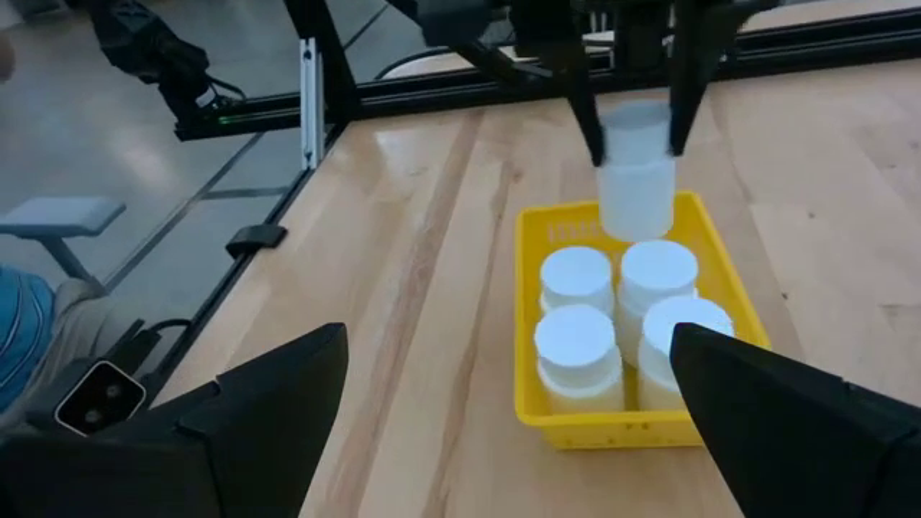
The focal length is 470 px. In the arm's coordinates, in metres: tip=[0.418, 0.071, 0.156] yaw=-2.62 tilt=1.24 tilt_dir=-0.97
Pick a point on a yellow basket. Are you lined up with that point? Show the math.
Yellow basket: at (540, 406)
Spot straight below the gripper: below the image
Gap right in the image ≈ 0.001 m
Gap up in the image ≈ 0.051 m
Image right, in the arm's axes = (cos(yaw), sin(yaw)) = (cos(-2.62), sin(-2.62)) = (-0.867, -0.498)
Image up, in the arm's axes = (-sin(yaw), cos(yaw)) = (0.498, -0.867)
Move = gap right × image right + gap up × image up = 0.001 × (-0.867, -0.498) + 0.051 × (0.498, -0.867) = (0.025, -0.045) m
Goal = tip + move = (0.418, 0.071) + (0.025, -0.045) = (0.443, 0.026) m
Distance to move = √(0.025² + (-0.045)²) = 0.051 m
Lined up (within 0.02 m)? 0.051 ≥ 0.02, so no
